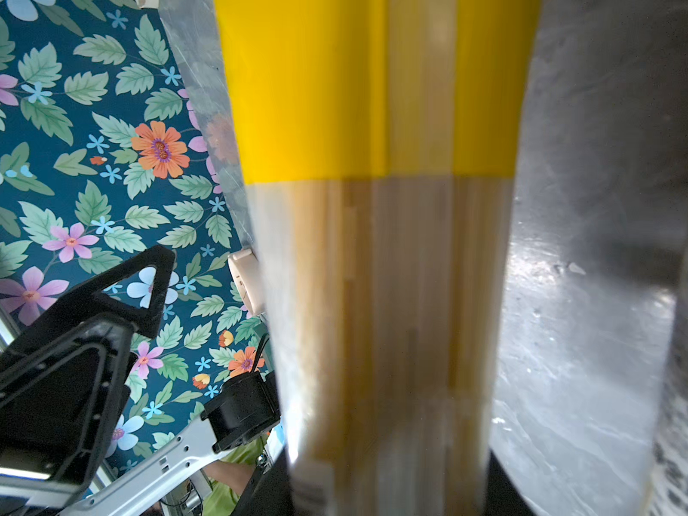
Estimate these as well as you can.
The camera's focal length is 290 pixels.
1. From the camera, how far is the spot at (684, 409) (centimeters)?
Somewhere near 6.8 centimeters.
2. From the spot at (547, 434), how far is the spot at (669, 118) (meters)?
I get 0.145 meters.
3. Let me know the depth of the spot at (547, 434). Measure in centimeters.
That's 14.1 centimeters.
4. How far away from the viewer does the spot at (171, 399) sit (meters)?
0.753 meters.
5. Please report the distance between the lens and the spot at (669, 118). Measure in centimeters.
About 6.7 centimeters.
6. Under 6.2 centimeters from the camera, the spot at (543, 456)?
No.
